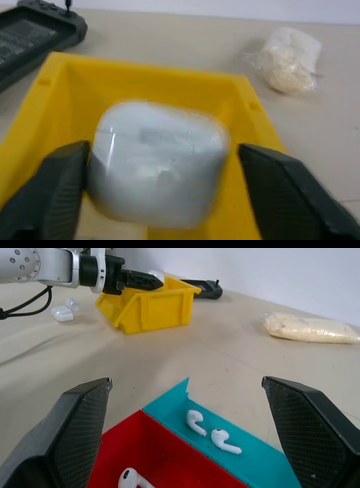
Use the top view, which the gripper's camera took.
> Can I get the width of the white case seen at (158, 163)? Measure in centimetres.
4.7
